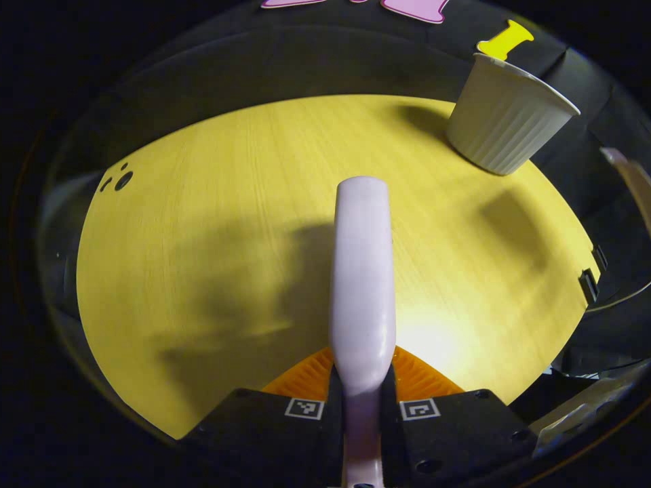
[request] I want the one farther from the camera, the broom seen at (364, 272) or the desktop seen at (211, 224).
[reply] desktop
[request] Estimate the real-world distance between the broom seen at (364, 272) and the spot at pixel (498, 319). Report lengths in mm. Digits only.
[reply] 178
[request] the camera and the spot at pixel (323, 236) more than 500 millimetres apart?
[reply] No.
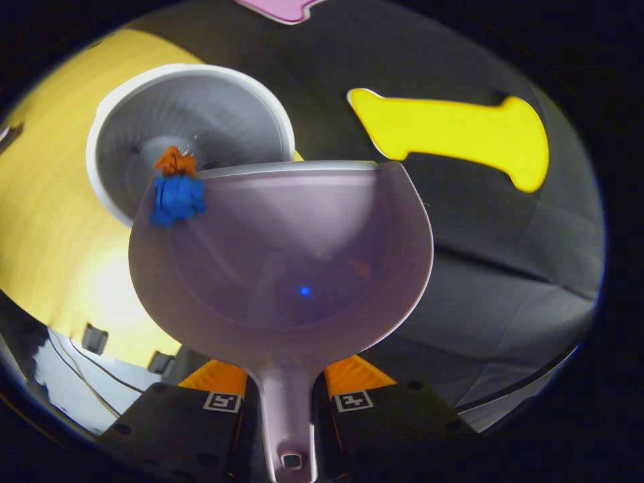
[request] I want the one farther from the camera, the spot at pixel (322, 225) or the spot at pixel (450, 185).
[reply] spot at pixel (450, 185)
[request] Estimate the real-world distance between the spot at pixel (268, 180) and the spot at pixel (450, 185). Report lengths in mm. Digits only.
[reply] 387
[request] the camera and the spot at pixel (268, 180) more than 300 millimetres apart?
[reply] No.
